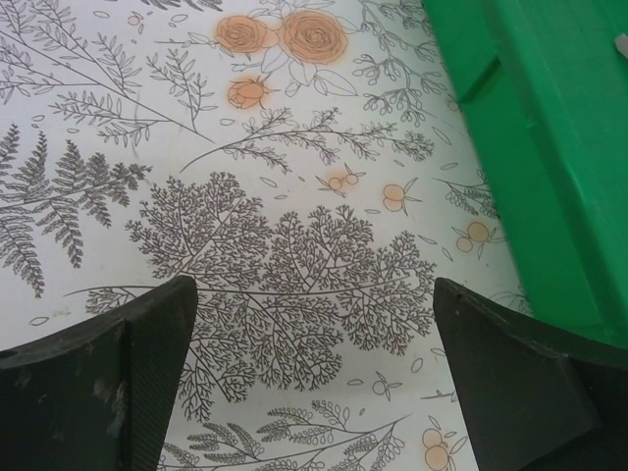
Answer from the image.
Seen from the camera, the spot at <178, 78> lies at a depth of 7.8 in.
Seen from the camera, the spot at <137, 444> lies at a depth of 3.8 in.
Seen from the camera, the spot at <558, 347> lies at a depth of 3.2 in.
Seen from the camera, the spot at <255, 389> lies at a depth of 6.2 in.
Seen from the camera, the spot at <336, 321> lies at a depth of 6.8 in.
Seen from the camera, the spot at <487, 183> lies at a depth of 8.1 in.
